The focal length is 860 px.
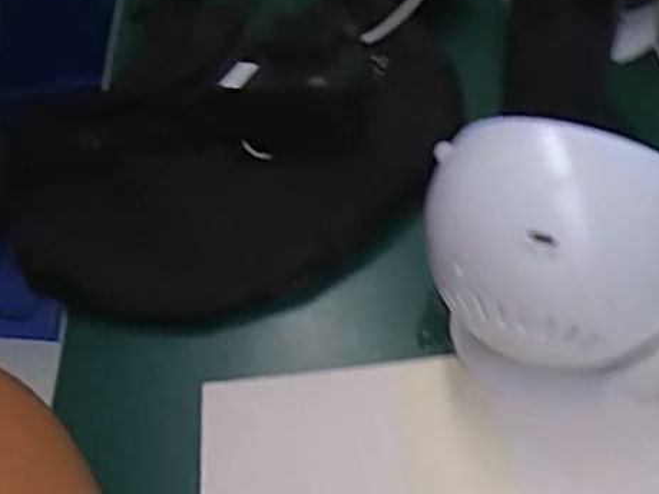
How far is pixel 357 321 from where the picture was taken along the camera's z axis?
1.376ft

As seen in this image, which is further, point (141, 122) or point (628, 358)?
point (141, 122)

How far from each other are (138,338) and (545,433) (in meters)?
0.20

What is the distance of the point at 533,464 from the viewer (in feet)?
1.29

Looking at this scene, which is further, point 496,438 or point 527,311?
point 496,438

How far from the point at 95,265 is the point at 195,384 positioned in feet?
0.33

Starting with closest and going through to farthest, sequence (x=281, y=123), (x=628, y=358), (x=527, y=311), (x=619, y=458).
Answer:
(x=527, y=311) < (x=628, y=358) < (x=619, y=458) < (x=281, y=123)

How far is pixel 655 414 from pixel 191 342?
0.693 ft

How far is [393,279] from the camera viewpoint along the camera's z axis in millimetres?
432

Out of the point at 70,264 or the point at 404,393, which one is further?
the point at 70,264

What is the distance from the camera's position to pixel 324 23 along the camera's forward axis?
1.660ft

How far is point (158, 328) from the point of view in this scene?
421mm

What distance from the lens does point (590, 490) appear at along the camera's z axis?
0.39m

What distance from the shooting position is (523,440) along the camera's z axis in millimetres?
391

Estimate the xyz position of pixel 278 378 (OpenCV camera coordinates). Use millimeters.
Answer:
(-23, 61, 396)

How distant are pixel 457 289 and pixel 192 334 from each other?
0.15m

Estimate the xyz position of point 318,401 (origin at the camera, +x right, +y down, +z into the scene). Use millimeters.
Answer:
(-5, 72, 398)

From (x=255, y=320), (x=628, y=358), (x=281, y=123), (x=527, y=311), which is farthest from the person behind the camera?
(x=281, y=123)

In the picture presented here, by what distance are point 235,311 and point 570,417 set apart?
0.553 ft

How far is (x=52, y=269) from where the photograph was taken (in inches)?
18.02

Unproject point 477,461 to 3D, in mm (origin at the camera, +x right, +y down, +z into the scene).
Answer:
(68, 99, 396)

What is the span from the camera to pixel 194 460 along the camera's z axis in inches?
15.91

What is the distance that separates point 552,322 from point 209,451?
0.575 feet
